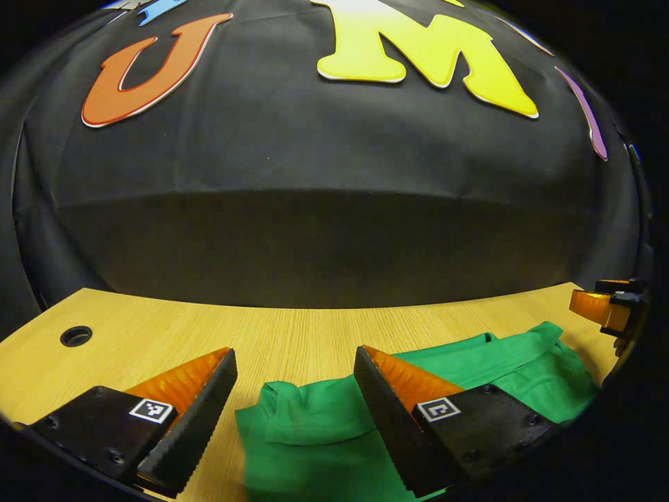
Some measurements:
What's the z-distance of the wooden table at <291, 335> from the camera? It's roughly 10.0 inches from the lens.
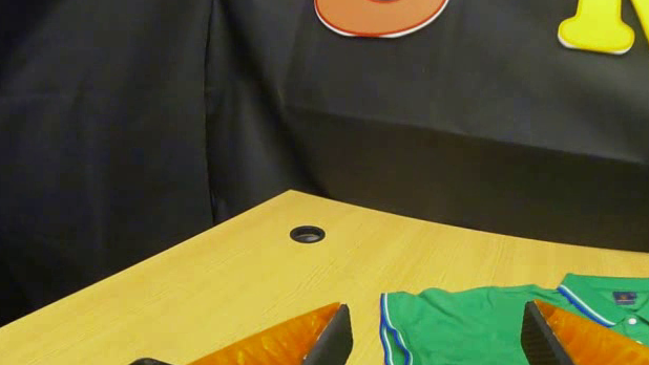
What's the z-distance of point <336, 270> from the camera? It's roughly 16.2 inches from the lens.
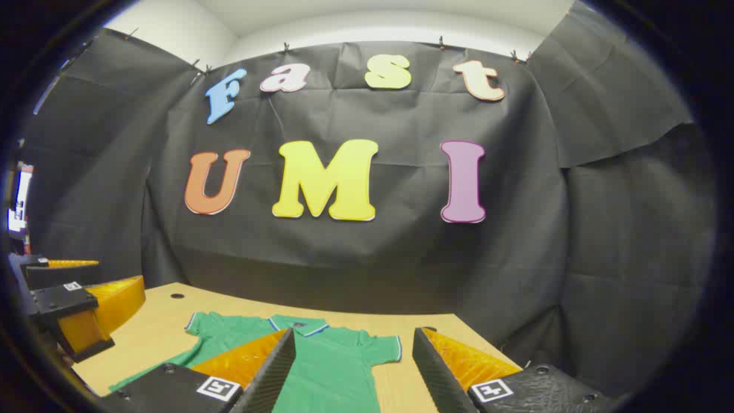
What's the z-distance of point <266, 170> from the camera? It's roughly 32.7 inches from the lens.
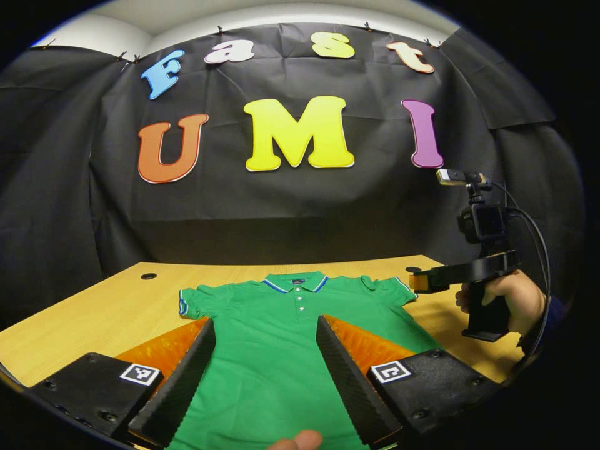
What's the z-distance of point <244, 226> from the camera? It's roughly 22.5 inches from the lens.
